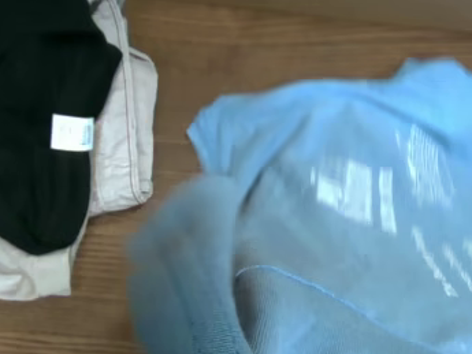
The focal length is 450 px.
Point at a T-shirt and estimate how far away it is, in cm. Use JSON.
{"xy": [404, 260], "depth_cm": 43.0}
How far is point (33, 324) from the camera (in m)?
0.439
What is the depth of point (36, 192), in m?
0.356
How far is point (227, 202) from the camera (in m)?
0.433
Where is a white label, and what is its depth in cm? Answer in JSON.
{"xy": [73, 129], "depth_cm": 34.4}
